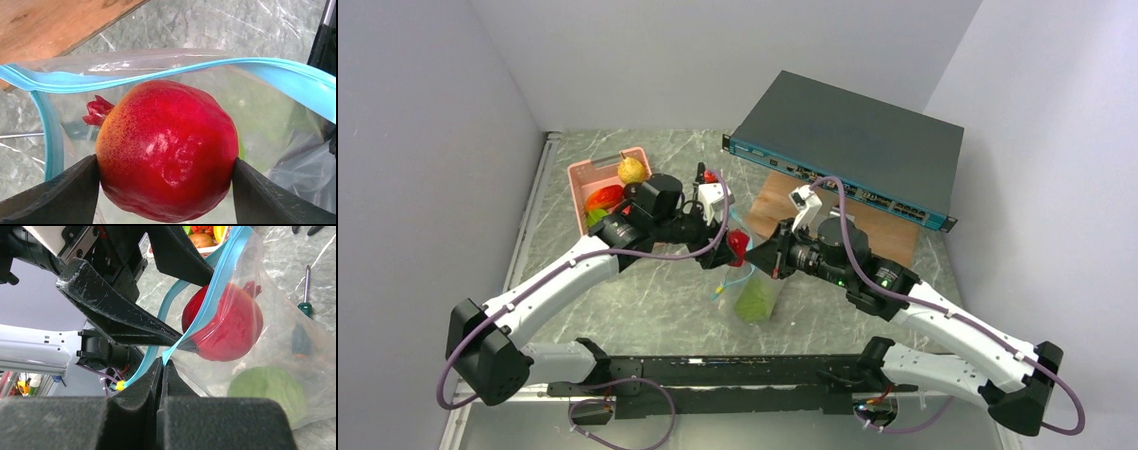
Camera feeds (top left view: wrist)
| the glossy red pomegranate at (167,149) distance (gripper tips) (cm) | 2.9 |
